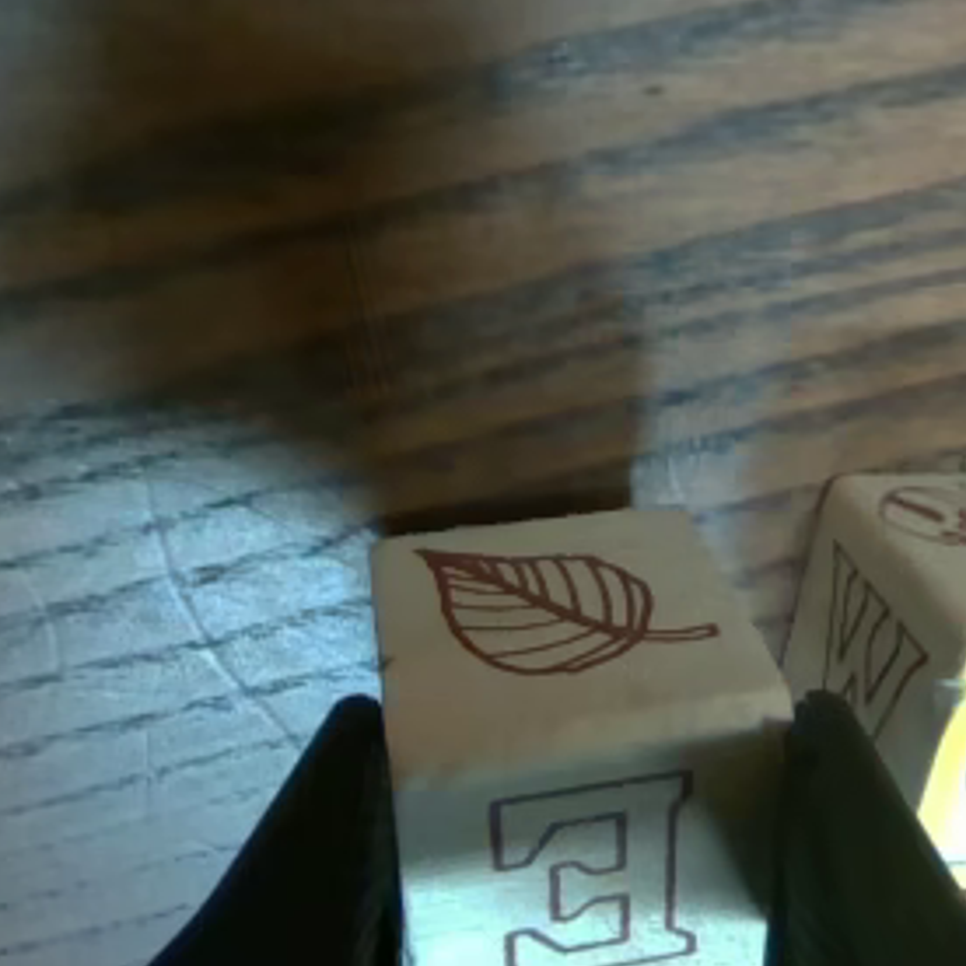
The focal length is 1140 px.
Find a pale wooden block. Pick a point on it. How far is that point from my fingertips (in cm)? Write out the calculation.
Where the fingertips would meet: pixel (559, 762), depth: about 9.5 cm
Pale wooden block: pixel (586, 705), depth: about 8.3 cm
Ahead = object depth - fingertip depth = 8.3 - 9.5 = -1.2 cm
Right of the fingertips: about 0.2 cm
Down from the fingertips: about -0.8 cm
Straight-line distance = sqrt(ahead^2 + right^2 + down^2) = sqrt((-1.2)^2 + 0.2^2 + (-0.8)^2) = 1.5 cm
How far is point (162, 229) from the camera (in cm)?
10.0
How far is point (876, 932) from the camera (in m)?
0.063
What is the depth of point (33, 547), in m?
0.109
